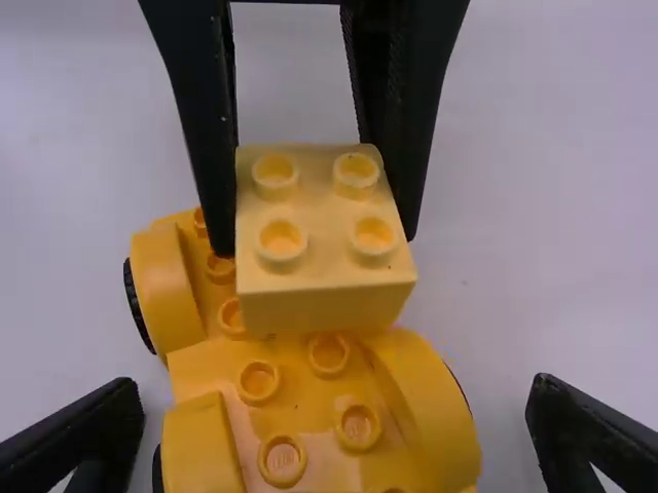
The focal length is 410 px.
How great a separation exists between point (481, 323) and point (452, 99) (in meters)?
0.119

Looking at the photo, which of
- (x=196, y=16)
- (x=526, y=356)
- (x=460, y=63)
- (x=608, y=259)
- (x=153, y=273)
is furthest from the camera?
(x=460, y=63)

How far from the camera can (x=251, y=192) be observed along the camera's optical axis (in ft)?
0.265

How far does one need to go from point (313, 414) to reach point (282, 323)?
21 mm

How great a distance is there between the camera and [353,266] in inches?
2.92

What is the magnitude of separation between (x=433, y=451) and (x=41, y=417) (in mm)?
95

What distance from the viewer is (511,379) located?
11.2 centimetres

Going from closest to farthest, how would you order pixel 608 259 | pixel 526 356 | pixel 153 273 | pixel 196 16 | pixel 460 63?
pixel 196 16 < pixel 153 273 < pixel 526 356 < pixel 608 259 < pixel 460 63

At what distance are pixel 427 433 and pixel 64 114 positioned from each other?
0.187 m

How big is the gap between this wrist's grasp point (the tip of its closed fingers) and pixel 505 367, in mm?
53

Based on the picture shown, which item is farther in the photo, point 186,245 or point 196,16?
point 186,245

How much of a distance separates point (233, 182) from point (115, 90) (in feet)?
0.479

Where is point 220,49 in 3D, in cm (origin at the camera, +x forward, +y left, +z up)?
(6.7, 1.8, 3.4)

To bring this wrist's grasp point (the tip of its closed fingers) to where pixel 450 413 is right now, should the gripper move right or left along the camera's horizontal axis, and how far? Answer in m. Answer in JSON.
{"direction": "right", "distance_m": 0.022}

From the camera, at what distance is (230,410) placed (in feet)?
0.271

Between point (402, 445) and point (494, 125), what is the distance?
0.152 m

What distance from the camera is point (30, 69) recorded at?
189 mm

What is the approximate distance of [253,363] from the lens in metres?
0.086

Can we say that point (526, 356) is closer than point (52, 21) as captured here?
Yes

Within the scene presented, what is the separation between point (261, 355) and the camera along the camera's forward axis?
9.0 cm

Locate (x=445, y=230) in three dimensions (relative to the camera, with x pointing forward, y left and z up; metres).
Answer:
(0.143, -0.041, 0.007)

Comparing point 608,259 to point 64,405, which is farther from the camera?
point 608,259

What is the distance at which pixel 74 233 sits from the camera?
0.133m

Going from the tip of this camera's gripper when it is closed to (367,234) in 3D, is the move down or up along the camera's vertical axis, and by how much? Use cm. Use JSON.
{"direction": "up", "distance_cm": 3.8}

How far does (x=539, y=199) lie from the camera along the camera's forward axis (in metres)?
0.155

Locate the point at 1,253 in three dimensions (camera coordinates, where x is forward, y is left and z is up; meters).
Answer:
(0.127, 0.105, -0.001)

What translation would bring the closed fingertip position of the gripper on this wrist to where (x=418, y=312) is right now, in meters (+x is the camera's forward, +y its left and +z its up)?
(0.028, -0.026, 0.016)
